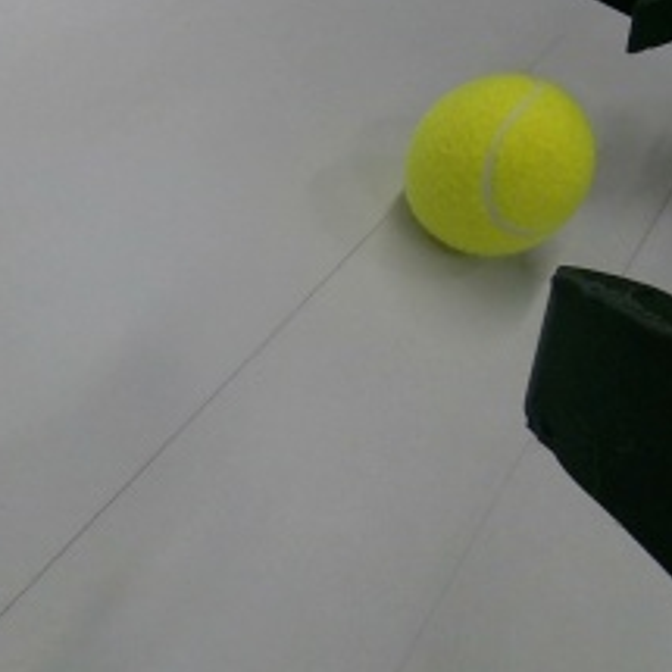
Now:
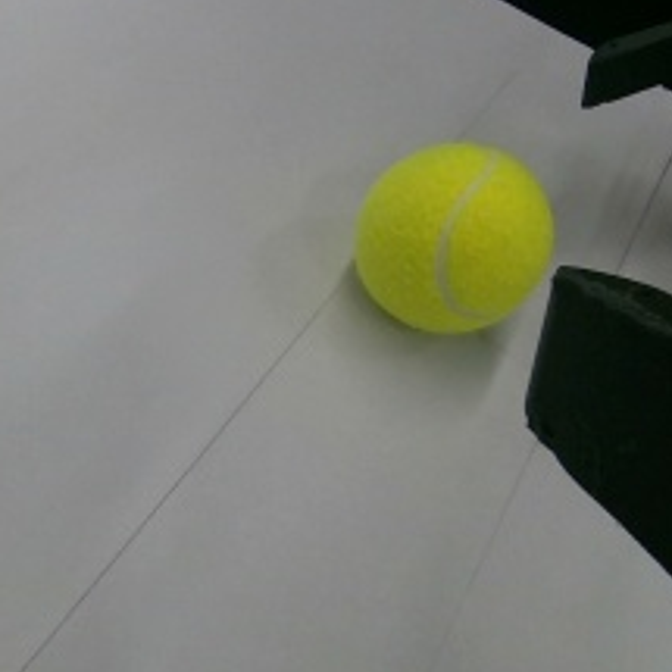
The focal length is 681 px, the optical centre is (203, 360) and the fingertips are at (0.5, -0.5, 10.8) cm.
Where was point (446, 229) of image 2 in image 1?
[492, 145]
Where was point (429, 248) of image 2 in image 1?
[476, 164]
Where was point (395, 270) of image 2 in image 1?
[443, 187]
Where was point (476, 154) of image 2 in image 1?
[523, 80]
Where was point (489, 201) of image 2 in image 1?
[534, 119]
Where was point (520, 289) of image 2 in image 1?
[563, 206]
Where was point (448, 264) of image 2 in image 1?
[494, 178]
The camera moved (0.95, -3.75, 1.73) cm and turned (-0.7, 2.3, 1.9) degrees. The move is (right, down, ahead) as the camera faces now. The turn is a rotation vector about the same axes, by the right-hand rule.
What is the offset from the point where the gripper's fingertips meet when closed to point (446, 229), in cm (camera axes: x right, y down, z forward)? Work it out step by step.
Same point in image 1: (492, 145)
Lens distortion: small
Corrected for the turn = (492, 145) rotated by (0.7, -2.3, -1.9) degrees = (454, 130)
Shift in y = 130 - 229 = -99 px
Pixels from centre = 130 - 360 = -230 px
Depth = (focal length * move down - pixels from centre * move ahead) / shift = (681 * (-3.75) - (-230) * 1.73) / (-99) = (-2553.75 - (-397.9)) / (-99) = -2155.85 / (-99) = 21.8 cm
Right of the camera = (x - centre x) * depth / focal length = (446 - 203) * 21.8 / 681 = 7.8 cm
Down from the camera = (y - centre y) * depth / focal length = (229 - 360) * 21.8 / 681 = -4.2 cm
Offset = (right, down, depth) - fingertips = (7.8, -4.2, 21.8) - (0.5, -0.5, 10.8) = (7.3, -3.7, 11.0) cm
Would closing now pinch that exact spot? no
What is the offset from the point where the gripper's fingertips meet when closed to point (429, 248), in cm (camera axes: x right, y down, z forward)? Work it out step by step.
Same point in image 1: (476, 164)
Lens distortion: small
Corrected for the turn = (476, 164) rotated by (0.7, -2.3, -1.9) degrees = (439, 150)
Shift in y = 150 - 248 = -98 px
Pixels from centre = 150 - 360 = -210 px
Depth = (focal length * move down - pixels from centre * move ahead) / shift = (681 * (-3.75) - (-210) * 1.73) / (-98) = (-2553.75 - (-363.3)) / (-98) = -2190.45 / (-98) = 22.4 cm
Right of the camera = (x - centre x) * depth / focal length = (429 - 203) * 22.4 / 681 = 7.4 cm
Down from the camera = (y - centre y) * depth / focal length = (248 - 360) * 22.4 / 681 = -3.7 cm
Offset = (right, down, depth) - fingertips = (7.4, -3.7, 22.4) - (0.5, -0.5, 10.8) = (6.9, -3.2, 11.6) cm
Would closing now pinch that exact spot? no
